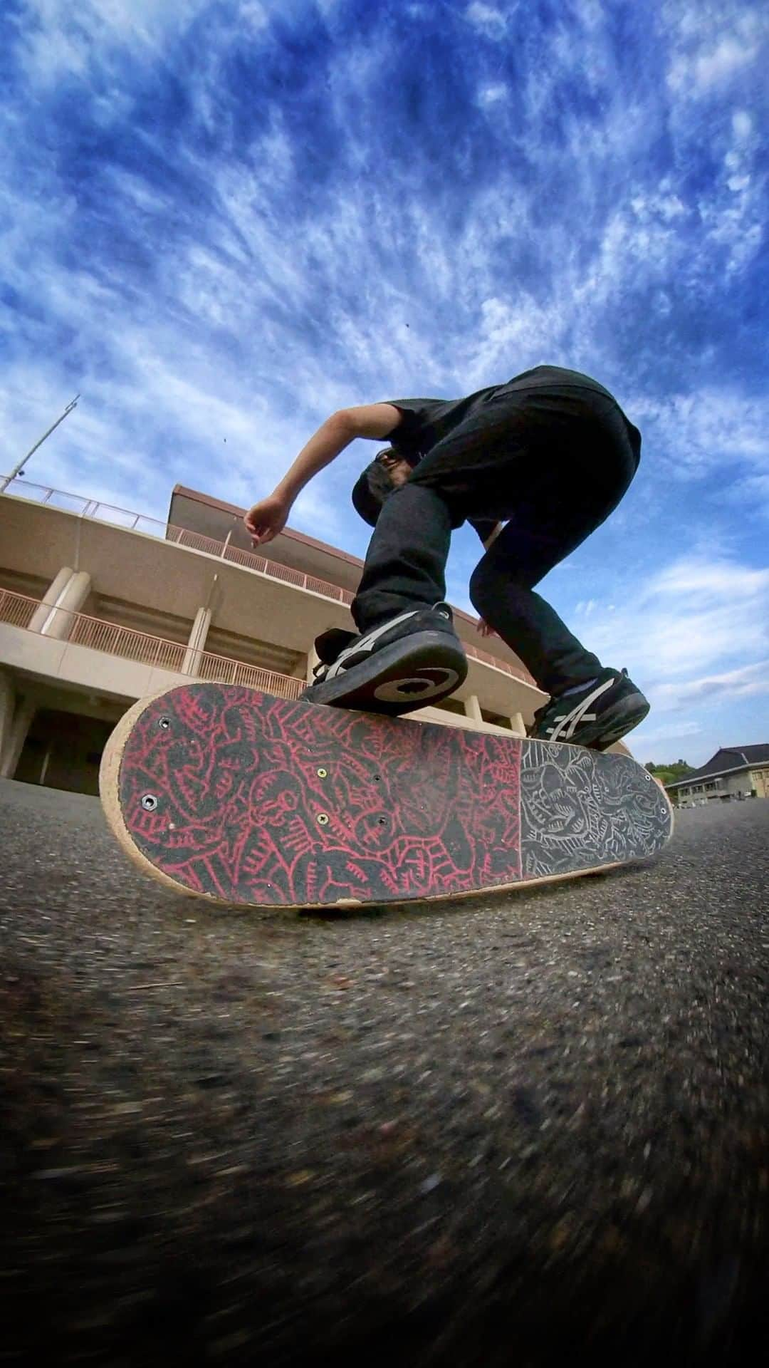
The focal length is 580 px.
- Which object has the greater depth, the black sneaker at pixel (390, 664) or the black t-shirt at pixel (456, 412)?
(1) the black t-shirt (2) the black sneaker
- 1
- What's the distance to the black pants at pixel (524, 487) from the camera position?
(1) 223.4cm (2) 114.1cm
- 2
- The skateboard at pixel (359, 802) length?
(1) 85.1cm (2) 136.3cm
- 1
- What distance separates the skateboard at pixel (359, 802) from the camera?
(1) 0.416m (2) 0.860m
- 2
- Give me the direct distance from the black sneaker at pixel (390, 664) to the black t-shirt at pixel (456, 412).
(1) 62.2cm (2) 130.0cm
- 1
